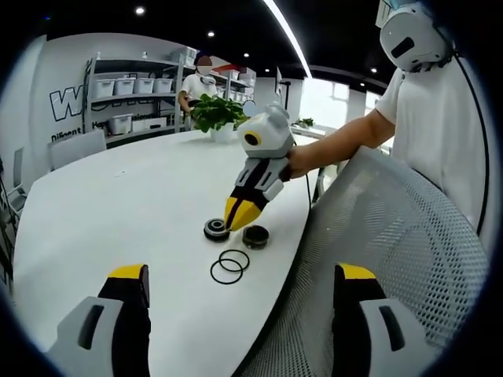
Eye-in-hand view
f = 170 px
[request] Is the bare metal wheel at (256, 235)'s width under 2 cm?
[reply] no
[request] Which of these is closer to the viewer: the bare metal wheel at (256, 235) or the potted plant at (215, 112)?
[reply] the bare metal wheel
